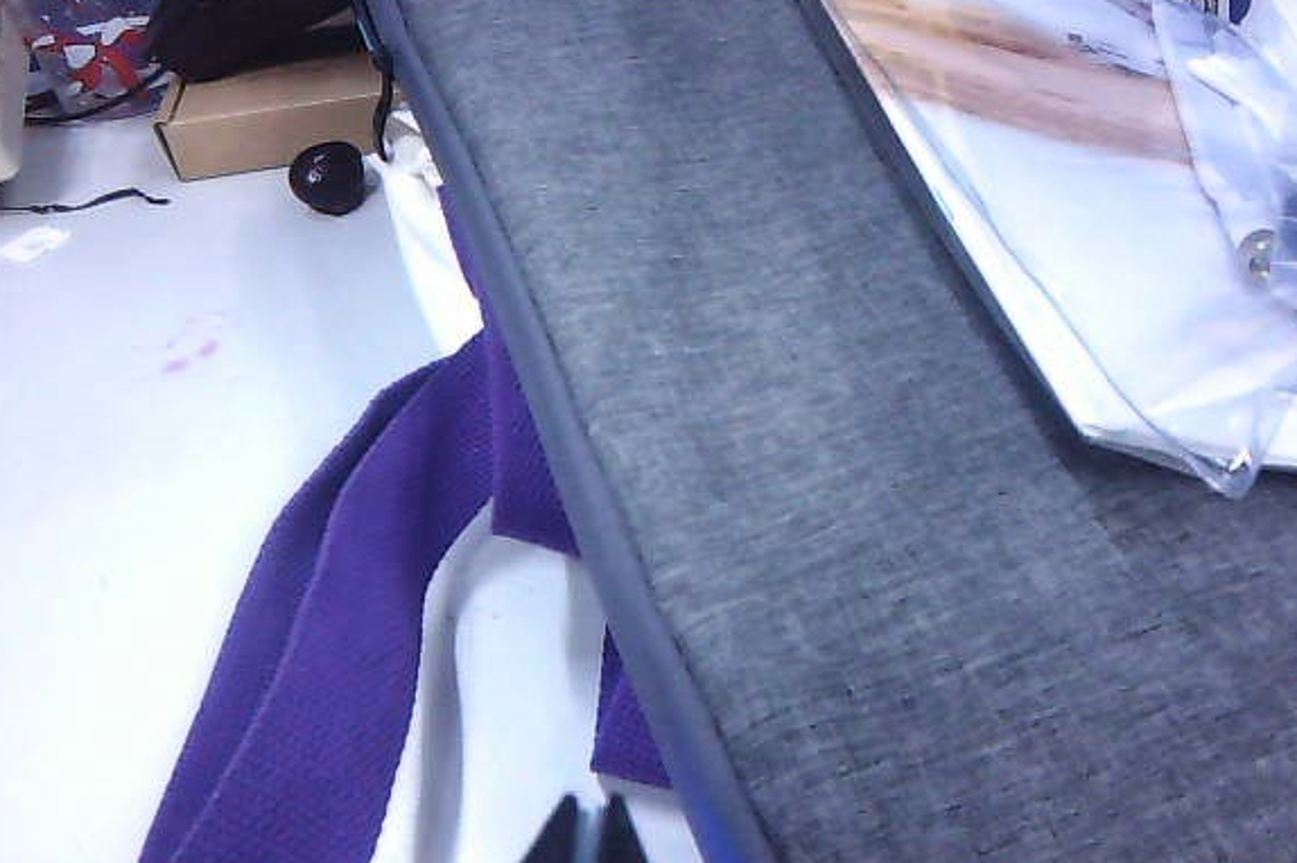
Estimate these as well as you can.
**Question:** Is the black ball at pixel (328, 177) more than 6 centimetres wide, edge to edge? Return a boolean.
**Answer:** false

**Question:** Where along the depth axis is the grey sleeve at pixel (857, 439), counting from the camera? (Unit: centimetres) Round it.
**Answer:** 18 centimetres

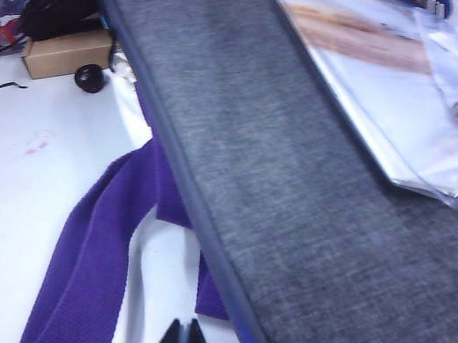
**Question:** Is the small black ball at pixel (91, 78) more than 4 centimetres wide, edge to edge? Return a boolean.
**Answer:** false

**Question:** Where along the depth axis is the grey fabric case at pixel (288, 182), counting from the camera? (Unit: centimetres) Round it.
**Answer:** 18 centimetres

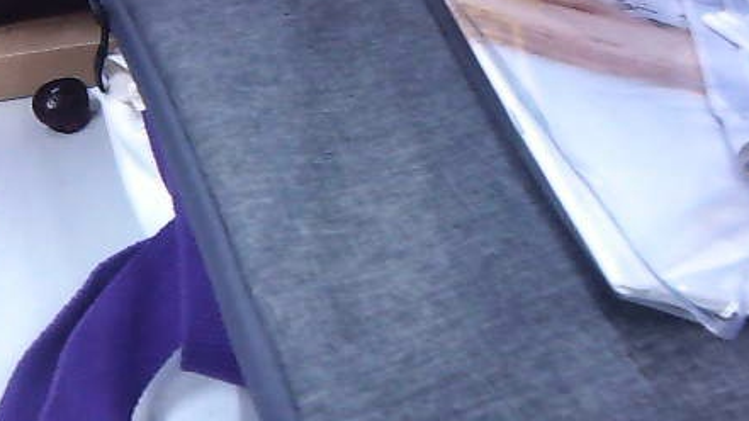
**Question:** Where along the depth axis is the small black ball at pixel (61, 104), counting from the camera? (Unit: centimetres) Round it.
**Answer:** 41 centimetres

